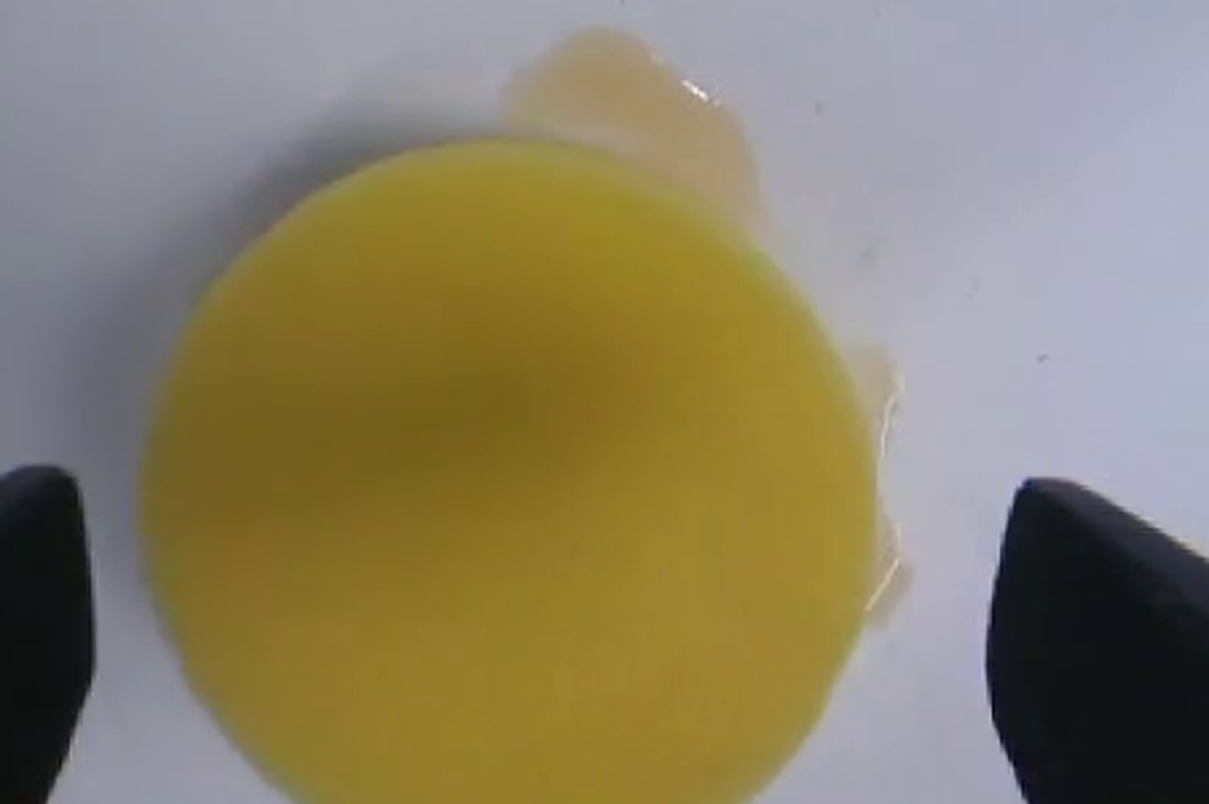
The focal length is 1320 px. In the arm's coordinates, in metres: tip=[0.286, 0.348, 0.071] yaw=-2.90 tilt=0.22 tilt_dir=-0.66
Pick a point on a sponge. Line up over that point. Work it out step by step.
Sponge: at (513, 494)
Spot straight below the gripper: (586, 453)
Gap right in the image ≈ -0.010 m
Gap up in the image ≈ -0.007 m
Image right, in the arm's axes = (cos(yaw), sin(yaw)) = (cos(-2.90), sin(-2.90)) = (-0.971, -0.239)
Image up, in the arm's axes = (-sin(yaw), cos(yaw)) = (0.239, -0.971)
Move = gap right × image right + gap up × image up = -0.010 × (-0.971, -0.239) + (-0.007) × (0.239, -0.971) = (0.008, 0.009) m
Target = tip + move = (0.286, 0.348) + (0.008, 0.009) = (0.294, 0.357) m
Distance to move = √(0.008² + 0.009²) = 0.012 m
Lined up before the move (within 0.02 m)? 0.012 < 0.02, so yes
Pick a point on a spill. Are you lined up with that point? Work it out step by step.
Spill: at (633, 111)
Spot straight below the gripper: (586, 453)
Gap right in the image ≈ 0.003 m
Gap up in the image ≈ 0.042 m
Image right, in the arm's axes = (cos(yaw), sin(yaw)) = (cos(-2.90), sin(-2.90)) = (-0.971, -0.239)
Image up, in the arm's axes = (-sin(yaw), cos(yaw)) = (0.239, -0.971)
Move = gap right × image right + gap up × image up = 0.003 × (-0.971, -0.239) + 0.042 × (0.239, -0.971) = (0.007, -0.041) m
Target = tip + move = (0.286, 0.348) + (0.007, -0.041) = (0.293, 0.307) m
Distance to move = √(0.007² + (-0.041)²) = 0.042 m
Lined up (within 0.02 m)? 0.042 ≥ 0.02, so no
